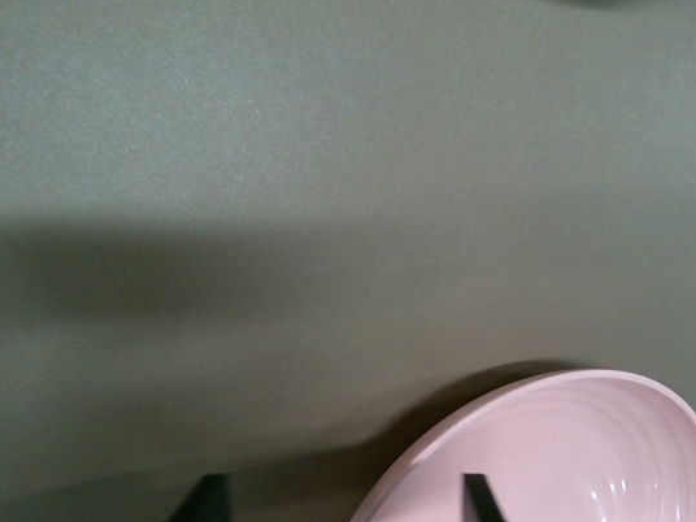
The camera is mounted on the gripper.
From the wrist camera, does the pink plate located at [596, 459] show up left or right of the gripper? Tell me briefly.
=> Confirmed: right.
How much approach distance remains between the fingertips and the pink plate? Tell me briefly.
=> 60mm from the fingertips.
